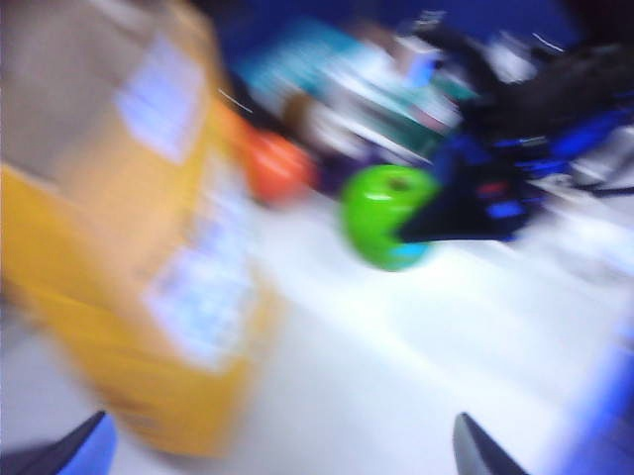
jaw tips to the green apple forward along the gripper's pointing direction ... 8.7 in
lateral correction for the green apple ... right
